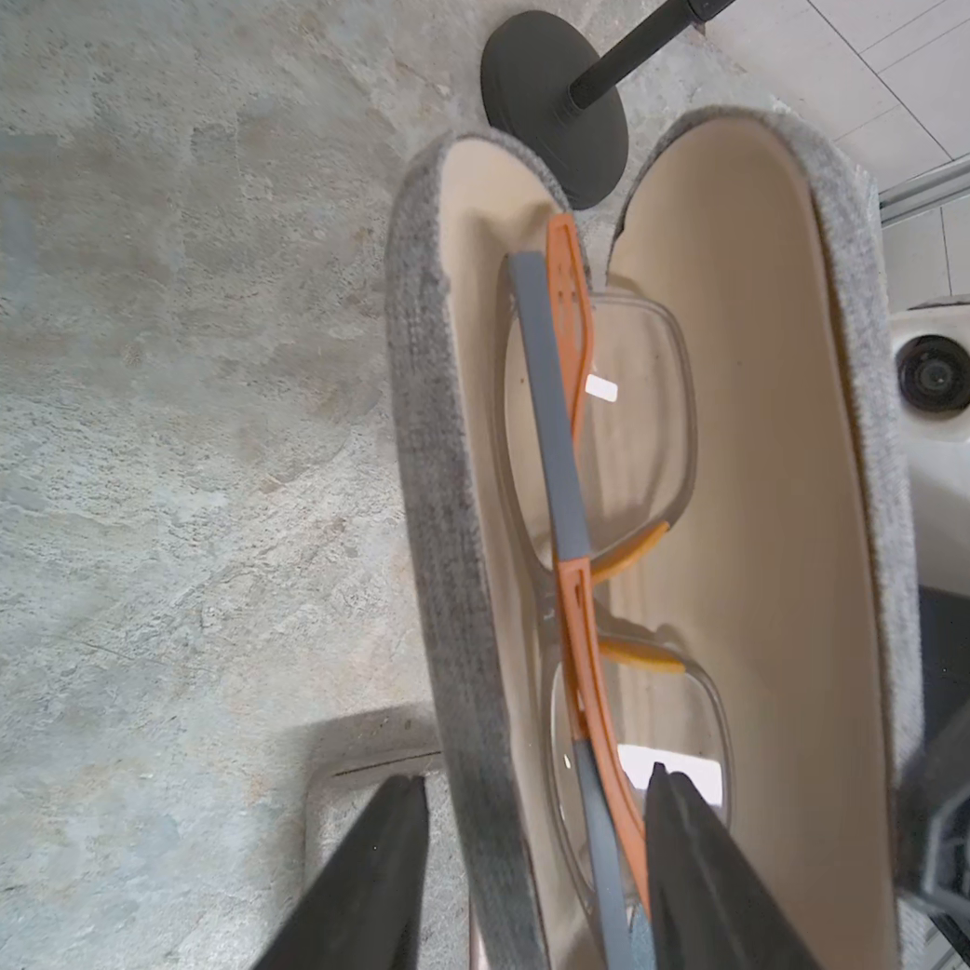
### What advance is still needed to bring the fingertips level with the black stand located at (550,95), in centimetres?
36.9 centimetres

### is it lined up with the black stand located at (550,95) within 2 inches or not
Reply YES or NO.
NO

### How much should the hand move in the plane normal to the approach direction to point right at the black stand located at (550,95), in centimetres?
0.6 centimetres to the right / 9.2 centimetres up

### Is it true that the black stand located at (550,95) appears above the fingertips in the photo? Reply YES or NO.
YES

